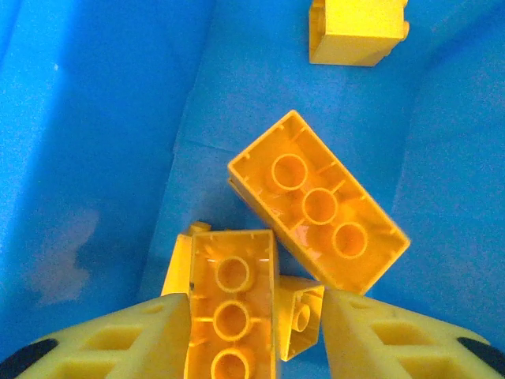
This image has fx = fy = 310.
Prompt: With the camera looking straight north, which compass direction, east or west, leads from the orange lego at <233, 266> toward the yellow lego at <351, 31>?
Response: east

Prompt: Would the blue container at <132, 99> be right of centre in a horizontally flipped copy of this image?
Response: yes

Prompt: Which edge of the yellow lego at <351, 31>, left or right as the camera sees it, should a person grab to hold it at the end farthest from the gripper?
Response: right

Prompt: Is the left half of the image free of the part of the blue container at <132, 99>?
Response: no

